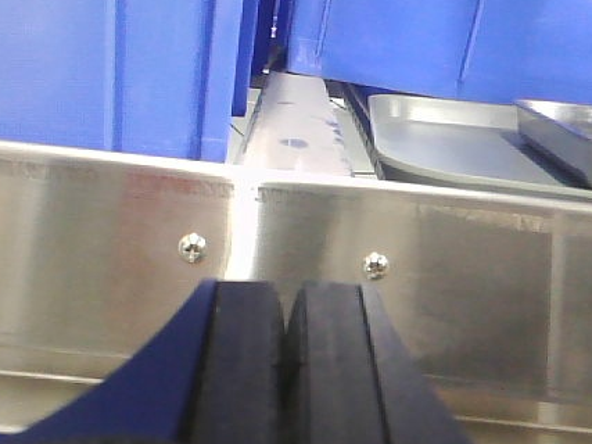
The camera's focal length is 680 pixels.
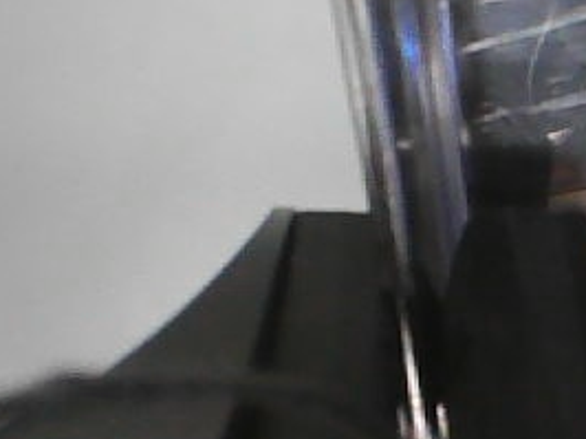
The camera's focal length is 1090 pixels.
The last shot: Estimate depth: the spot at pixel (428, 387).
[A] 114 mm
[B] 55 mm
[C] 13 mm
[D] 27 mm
[A]
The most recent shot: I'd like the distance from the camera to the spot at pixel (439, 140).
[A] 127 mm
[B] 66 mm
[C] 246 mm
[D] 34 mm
[A]
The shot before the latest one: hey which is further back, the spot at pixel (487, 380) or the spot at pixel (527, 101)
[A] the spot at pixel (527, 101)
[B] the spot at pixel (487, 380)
[A]
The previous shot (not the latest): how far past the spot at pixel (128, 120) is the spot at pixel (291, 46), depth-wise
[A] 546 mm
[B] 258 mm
[B]
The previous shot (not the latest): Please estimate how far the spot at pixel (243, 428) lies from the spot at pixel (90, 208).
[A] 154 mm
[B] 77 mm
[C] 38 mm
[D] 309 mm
[A]
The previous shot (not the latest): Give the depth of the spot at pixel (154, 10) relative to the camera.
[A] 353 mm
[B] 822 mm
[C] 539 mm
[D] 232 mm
[D]
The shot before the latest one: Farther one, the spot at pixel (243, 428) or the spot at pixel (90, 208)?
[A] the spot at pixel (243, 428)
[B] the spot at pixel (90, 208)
[B]
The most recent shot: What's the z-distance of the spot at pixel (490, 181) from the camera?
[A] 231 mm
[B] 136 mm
[B]
